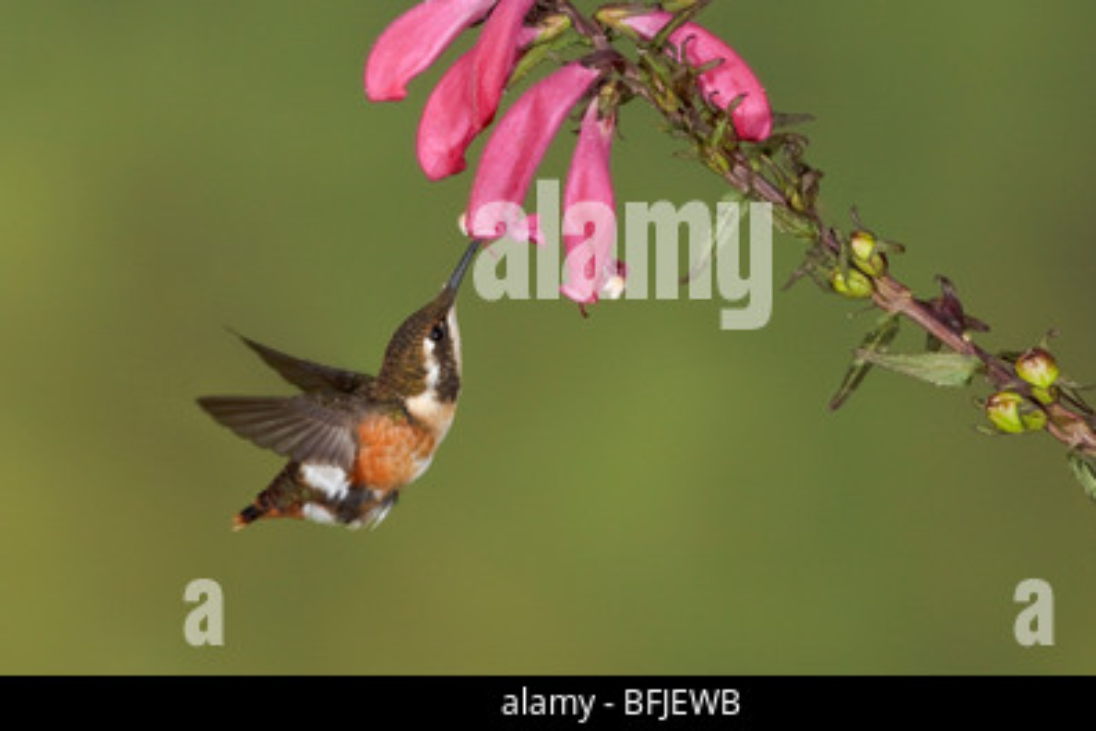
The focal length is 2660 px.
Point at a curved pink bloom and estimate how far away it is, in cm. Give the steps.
Pixel: (590, 211)
Opposite edges: (585, 303), (596, 101)
Size in pixels = sqrt((596 - 585)**2 + (303 - 101)**2) = 202 px
Physical size ~ 3.6 cm
Distance = focal length * physical size / size in pixels = 2660 * 3.6 / 202 = 47.4 cm
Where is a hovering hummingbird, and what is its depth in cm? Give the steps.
Pixel: (355, 422)
Opposite edges: (233, 519), (477, 247)
Size in pixels = sqrt((477 - 233)**2 + (519 - 247)**2) = 365 px
Physical size ~ 7.6 cm
Distance = focal length * physical size / size in pixels = 2660 * 7.6 / 365 = 55.4 cm
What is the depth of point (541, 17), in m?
0.46
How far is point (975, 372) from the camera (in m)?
0.45
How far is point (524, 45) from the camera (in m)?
0.46
